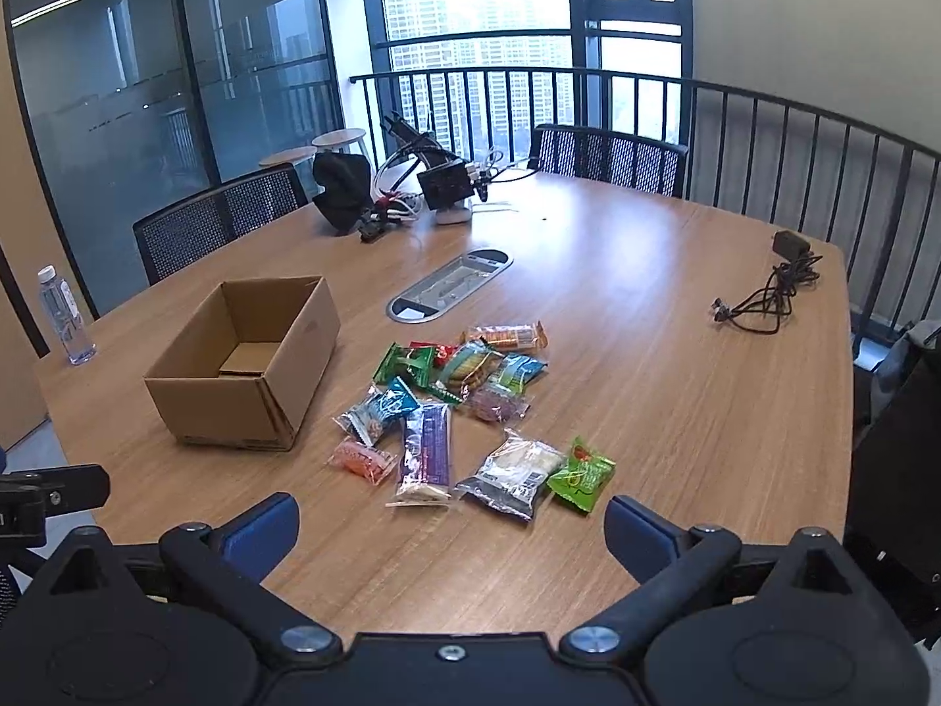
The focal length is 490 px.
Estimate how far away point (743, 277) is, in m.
0.694
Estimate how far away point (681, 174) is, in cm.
98.8
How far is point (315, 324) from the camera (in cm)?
54.1
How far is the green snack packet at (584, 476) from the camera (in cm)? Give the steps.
True span ≈ 3.9 cm
Opposite edges: (566, 464), (602, 488)
Apparent span = √((602 - 566)² + (488 - 464)²) = 43 px
Depth = focal length × true span / apparent span = 490 × 3.9 / 43 = 44.4 cm
